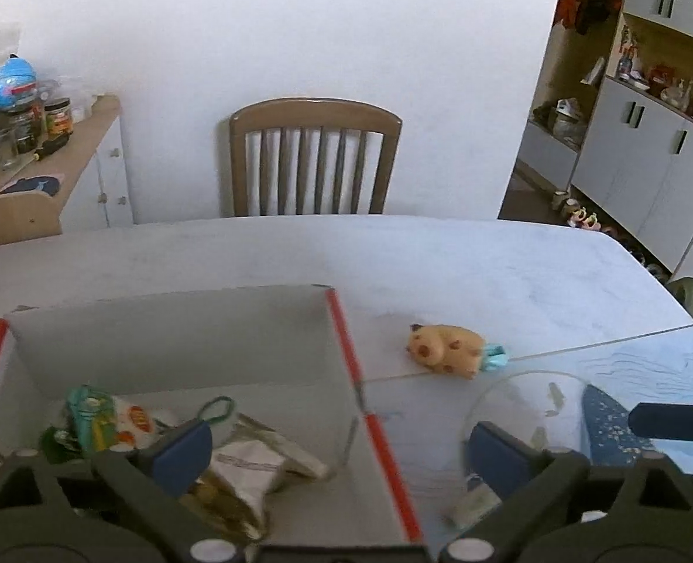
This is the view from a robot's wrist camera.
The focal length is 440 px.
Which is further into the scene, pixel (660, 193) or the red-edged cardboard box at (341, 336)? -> The farther one is pixel (660, 193).
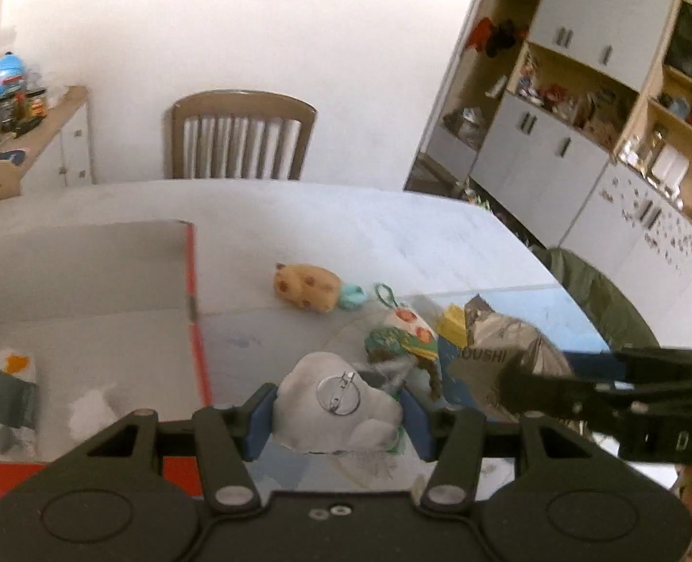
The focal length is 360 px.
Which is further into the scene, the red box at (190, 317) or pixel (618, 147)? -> The farther one is pixel (618, 147).
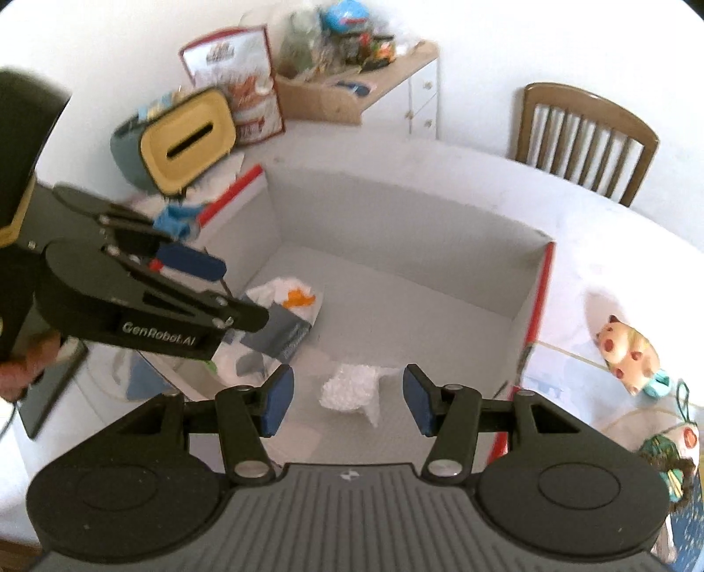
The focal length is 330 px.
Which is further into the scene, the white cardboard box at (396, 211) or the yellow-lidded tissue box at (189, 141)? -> The farther one is the yellow-lidded tissue box.
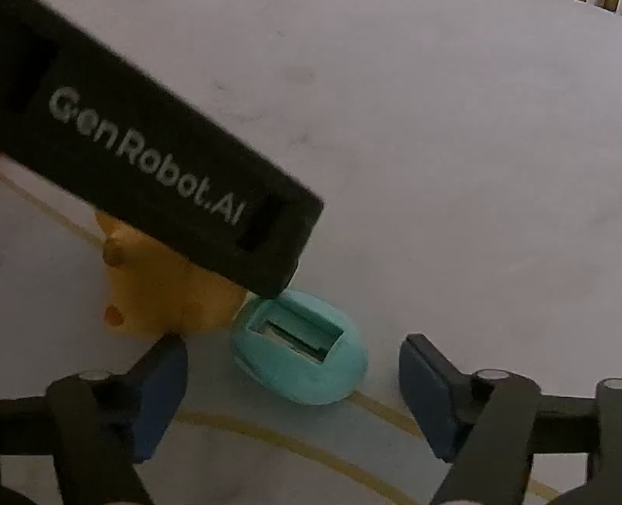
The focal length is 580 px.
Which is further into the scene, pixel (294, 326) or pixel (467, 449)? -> The farther one is pixel (294, 326).
